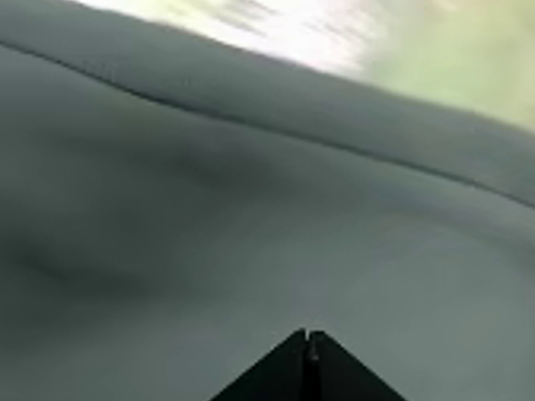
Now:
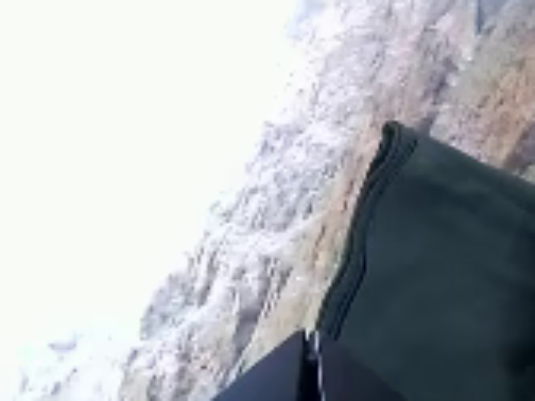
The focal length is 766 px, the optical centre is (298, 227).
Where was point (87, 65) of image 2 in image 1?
out of view
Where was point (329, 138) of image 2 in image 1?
out of view
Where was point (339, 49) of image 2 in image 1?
out of view
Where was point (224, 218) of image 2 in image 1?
out of view
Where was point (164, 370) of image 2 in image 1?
out of view
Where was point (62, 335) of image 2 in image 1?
out of view
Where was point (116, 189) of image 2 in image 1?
out of view
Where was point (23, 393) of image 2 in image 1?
out of view
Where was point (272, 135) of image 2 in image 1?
out of view
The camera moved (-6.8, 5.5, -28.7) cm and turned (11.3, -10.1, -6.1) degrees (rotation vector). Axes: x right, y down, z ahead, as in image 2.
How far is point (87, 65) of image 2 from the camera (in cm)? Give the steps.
Match in image 1: out of view, so can't triangulate
Depth ≈ 41.1 cm
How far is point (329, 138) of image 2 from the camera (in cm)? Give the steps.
Match in image 1: out of view, so can't triangulate
Depth ≈ 48.9 cm
